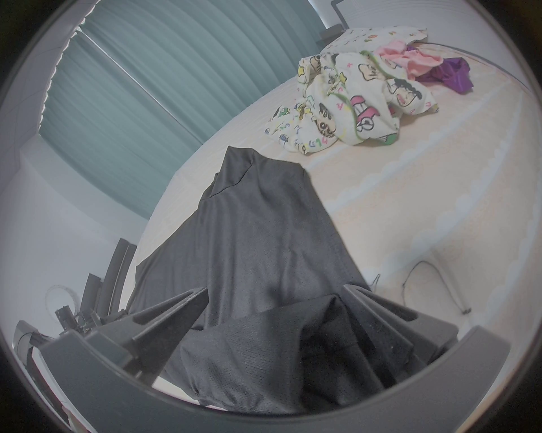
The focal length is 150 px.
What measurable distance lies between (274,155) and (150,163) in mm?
1886

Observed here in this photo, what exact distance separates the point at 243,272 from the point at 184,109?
1629 millimetres

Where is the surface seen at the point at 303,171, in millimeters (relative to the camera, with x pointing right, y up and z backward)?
(40, 55, -172)

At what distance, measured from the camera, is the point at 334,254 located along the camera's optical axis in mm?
114

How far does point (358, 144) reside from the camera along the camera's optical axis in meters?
0.163

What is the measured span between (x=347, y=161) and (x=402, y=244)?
11.3 centimetres

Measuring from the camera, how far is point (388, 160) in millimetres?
127

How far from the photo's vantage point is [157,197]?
5.729 ft

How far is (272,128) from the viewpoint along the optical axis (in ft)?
0.980

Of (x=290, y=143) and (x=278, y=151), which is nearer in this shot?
(x=290, y=143)

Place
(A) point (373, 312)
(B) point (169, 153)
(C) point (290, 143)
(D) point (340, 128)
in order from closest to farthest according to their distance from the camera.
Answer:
(A) point (373, 312)
(D) point (340, 128)
(C) point (290, 143)
(B) point (169, 153)

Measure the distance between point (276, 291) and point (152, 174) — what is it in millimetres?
2095

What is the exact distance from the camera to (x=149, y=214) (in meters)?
1.930

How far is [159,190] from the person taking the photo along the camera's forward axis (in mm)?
1669

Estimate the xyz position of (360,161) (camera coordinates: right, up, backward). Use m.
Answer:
(0.104, 0.064, -0.148)

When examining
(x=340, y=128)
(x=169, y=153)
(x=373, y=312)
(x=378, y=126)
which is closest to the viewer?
(x=373, y=312)

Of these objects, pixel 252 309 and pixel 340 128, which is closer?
pixel 252 309

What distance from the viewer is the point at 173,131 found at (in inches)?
47.15

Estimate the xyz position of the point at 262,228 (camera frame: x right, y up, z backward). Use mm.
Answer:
(-10, -14, -171)

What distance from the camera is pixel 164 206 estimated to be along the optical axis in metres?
0.667

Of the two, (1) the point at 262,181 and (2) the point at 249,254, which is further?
(1) the point at 262,181

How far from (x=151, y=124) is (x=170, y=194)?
109.4 centimetres

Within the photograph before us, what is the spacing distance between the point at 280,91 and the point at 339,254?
891 mm
